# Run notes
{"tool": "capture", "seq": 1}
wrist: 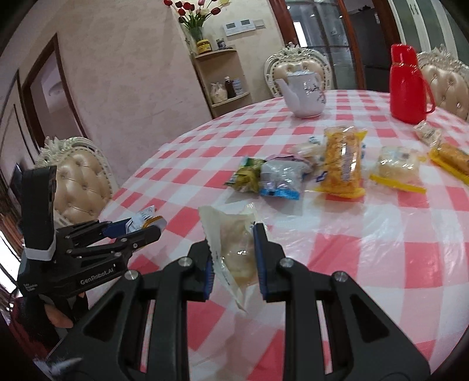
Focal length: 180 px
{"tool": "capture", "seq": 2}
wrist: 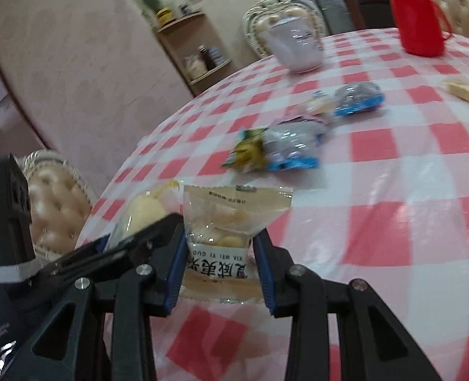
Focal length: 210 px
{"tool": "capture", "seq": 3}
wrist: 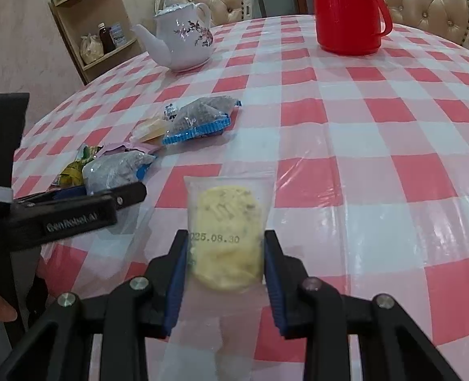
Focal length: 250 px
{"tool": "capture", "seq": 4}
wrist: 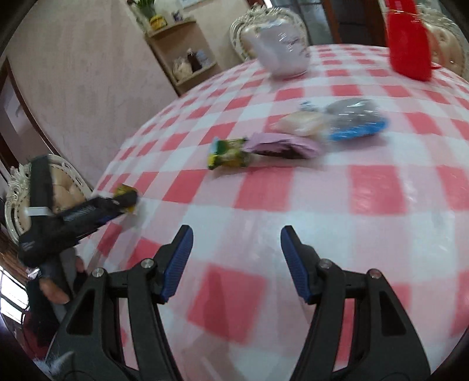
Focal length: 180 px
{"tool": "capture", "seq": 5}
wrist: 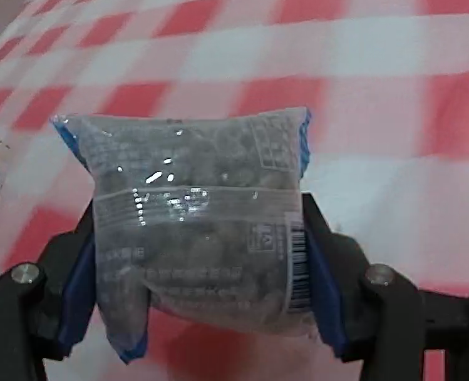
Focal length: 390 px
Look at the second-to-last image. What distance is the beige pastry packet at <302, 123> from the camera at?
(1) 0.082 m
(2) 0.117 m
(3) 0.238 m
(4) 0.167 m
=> 4
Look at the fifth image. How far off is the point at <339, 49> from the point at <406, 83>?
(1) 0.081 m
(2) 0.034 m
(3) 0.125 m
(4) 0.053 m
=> 4
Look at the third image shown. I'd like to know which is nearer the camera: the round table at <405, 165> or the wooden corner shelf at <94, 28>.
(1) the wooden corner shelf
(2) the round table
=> 2
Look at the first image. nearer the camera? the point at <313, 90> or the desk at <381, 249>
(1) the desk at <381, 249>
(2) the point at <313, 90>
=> 1
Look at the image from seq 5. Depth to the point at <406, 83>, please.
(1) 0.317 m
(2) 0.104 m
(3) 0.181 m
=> 3
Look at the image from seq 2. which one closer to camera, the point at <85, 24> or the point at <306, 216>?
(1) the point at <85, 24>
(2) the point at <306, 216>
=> 2
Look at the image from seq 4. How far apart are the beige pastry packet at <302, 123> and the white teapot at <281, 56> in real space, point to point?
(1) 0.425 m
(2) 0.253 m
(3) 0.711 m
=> 2
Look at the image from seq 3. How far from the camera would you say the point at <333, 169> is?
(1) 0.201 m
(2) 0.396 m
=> 1
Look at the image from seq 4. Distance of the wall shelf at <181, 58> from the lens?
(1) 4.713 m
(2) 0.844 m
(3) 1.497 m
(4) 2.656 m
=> 2
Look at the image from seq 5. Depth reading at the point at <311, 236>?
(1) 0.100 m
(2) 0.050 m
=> 1
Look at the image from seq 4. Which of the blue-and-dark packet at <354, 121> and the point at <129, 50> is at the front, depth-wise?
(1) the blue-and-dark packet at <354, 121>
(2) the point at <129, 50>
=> 1
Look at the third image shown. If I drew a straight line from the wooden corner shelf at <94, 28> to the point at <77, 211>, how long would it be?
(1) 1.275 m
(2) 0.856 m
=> 1
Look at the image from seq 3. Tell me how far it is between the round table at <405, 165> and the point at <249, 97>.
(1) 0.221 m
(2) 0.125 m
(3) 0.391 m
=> 1
